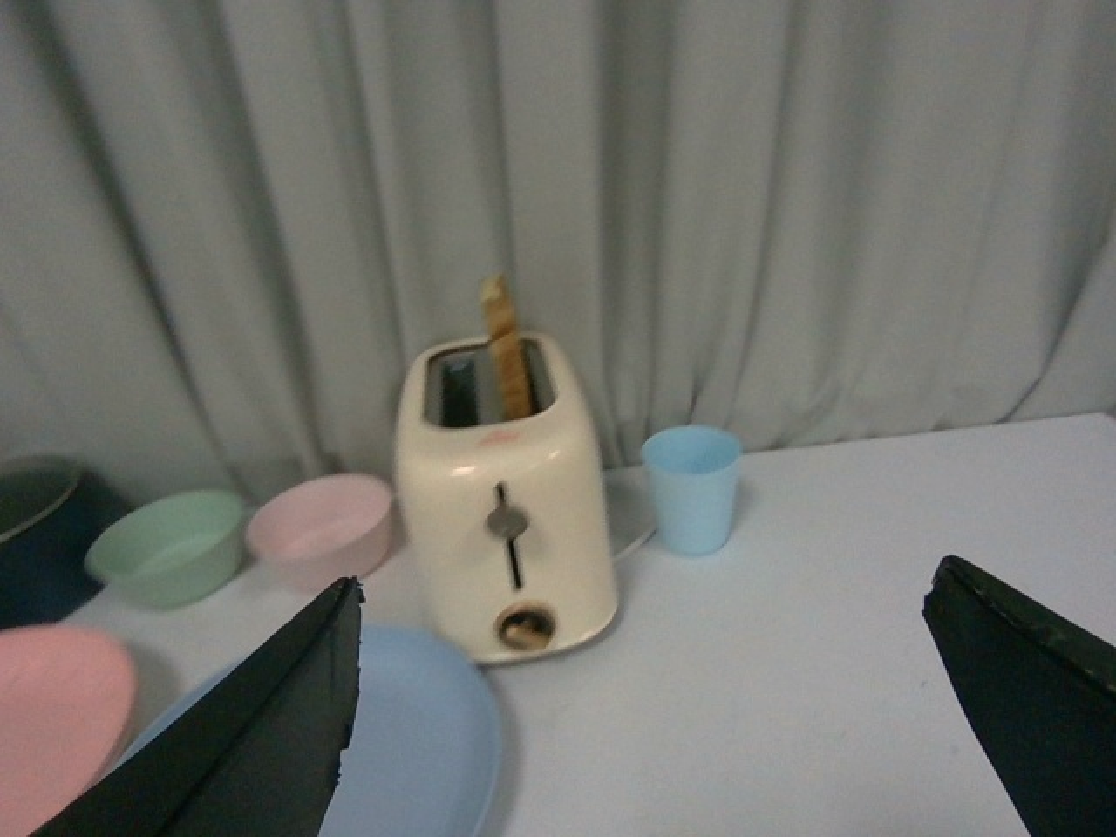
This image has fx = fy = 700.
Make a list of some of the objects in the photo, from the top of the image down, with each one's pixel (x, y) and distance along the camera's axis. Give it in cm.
1. gray curtain: [232, 232], 50.7 cm
2. light blue cup: [693, 473], 51.0 cm
3. dark teal cup: [53, 510], 54.5 cm
4. cream toaster: [506, 520], 39.4 cm
5. pink bowl: [316, 532], 61.7 cm
6. green bowl: [182, 548], 61.9 cm
7. pink plate: [68, 694], 47.7 cm
8. blue plate: [424, 754], 41.0 cm

